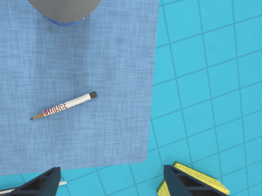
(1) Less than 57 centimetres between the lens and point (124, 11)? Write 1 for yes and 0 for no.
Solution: 1
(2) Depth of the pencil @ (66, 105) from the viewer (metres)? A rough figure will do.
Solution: 0.31 metres
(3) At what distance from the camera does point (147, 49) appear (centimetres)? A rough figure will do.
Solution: 33 centimetres
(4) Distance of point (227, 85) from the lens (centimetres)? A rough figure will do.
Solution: 39 centimetres
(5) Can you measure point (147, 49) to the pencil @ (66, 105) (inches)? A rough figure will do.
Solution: 6 inches
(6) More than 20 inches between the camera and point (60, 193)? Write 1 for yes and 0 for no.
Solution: 0
